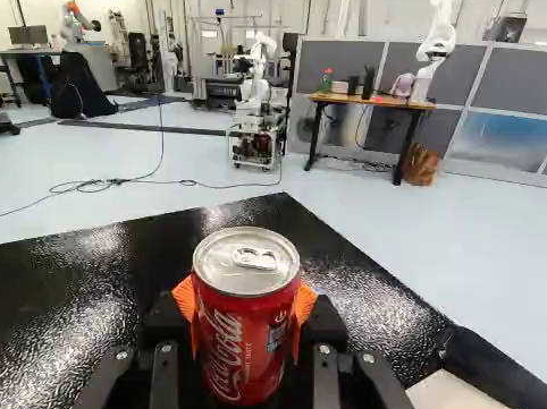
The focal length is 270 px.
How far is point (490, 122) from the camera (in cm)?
259.6
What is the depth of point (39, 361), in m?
0.233
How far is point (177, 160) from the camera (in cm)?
304.0
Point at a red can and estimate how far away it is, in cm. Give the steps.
Position in the image: (243, 337)
Opposite edges: (198, 316), (288, 316)
Size in pixels = 288 − 198 = 90 px
True size ≈ 4.8 cm
Depth = focal length × true size / size in pixels = 270 × 4.8 / 90 = 14.4 cm
